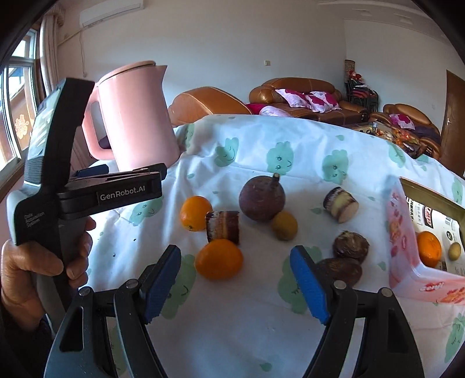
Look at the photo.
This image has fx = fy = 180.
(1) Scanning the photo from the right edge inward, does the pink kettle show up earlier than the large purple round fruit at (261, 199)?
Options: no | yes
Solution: no
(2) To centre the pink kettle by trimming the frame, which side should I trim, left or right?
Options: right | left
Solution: right
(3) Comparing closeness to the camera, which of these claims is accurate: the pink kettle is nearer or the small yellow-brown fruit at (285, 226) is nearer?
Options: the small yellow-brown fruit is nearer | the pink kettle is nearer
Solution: the small yellow-brown fruit is nearer
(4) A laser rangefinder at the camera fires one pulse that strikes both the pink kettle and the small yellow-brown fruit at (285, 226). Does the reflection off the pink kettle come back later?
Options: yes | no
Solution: yes
